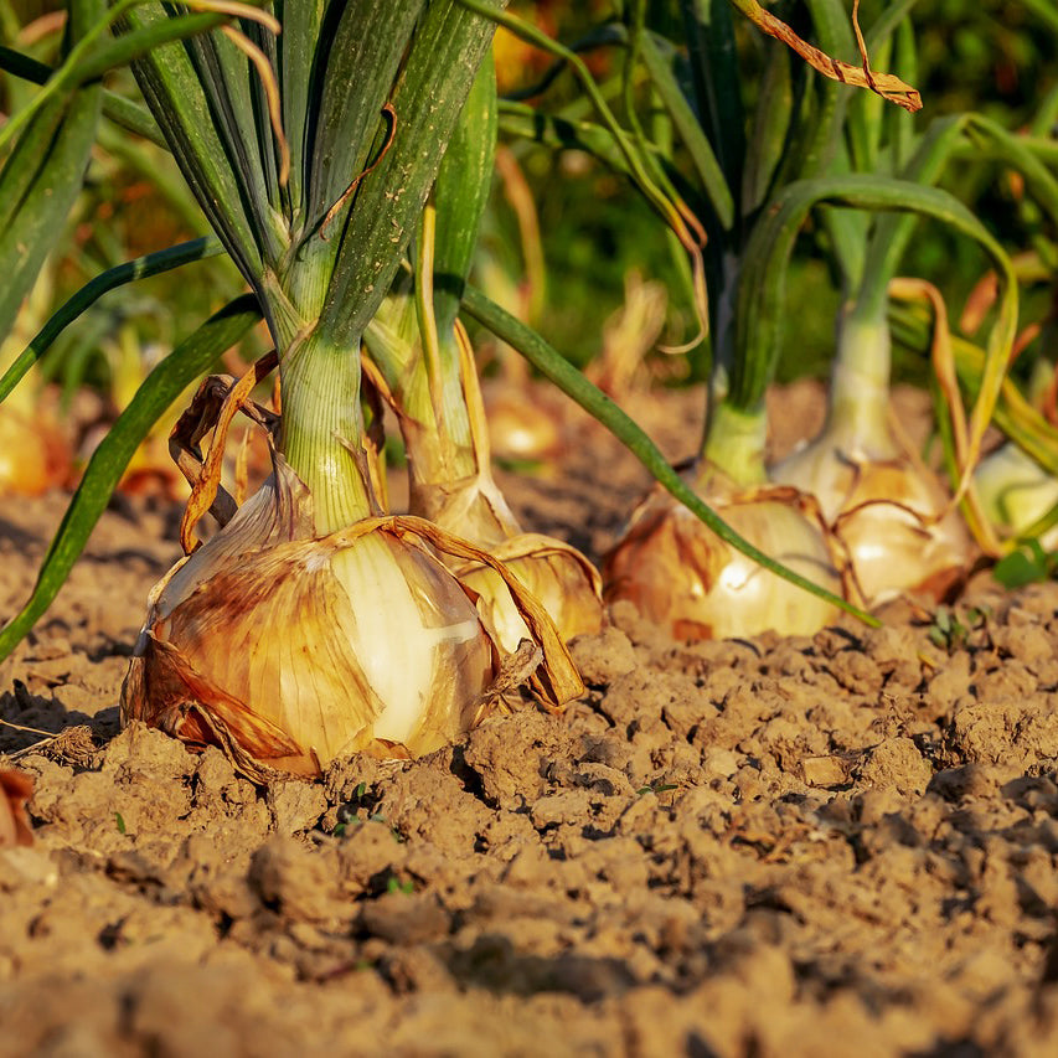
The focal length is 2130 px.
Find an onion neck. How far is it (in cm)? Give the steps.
Location: (326, 428)
Opposite edges: (309, 331), (341, 527)
Size in pixels = √((341 - 309)² + (527 - 331)²) = 199 px
Physical size ≈ 4.9 cm
Depth = focal length · physical size / size in pixels = 2130 · 4.9 / 199 = 52.4 cm
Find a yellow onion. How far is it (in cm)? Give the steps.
Location: (319, 643)
Opposite edges: (140, 639), (561, 646)
Size in pixels = √((561 - 140)² + (646 - 639)²) = 421 px
Physical size ≈ 10.0 cm
Depth = focal length · physical size / size in pixels = 2130 · 10.0 / 421 = 50.6 cm
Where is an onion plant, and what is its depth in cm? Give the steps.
Location: (454, 397)
Opposite edges: (479, 75), (514, 645)
Size in pixels = √((514 - 479)² + (645 - 75)²) = 571 px
Physical size ≈ 15.6 cm
Depth = focal length · physical size / size in pixels = 2130 · 15.6 / 571 = 58.2 cm
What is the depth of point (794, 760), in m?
0.531
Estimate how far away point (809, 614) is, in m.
0.655
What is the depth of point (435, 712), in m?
0.518
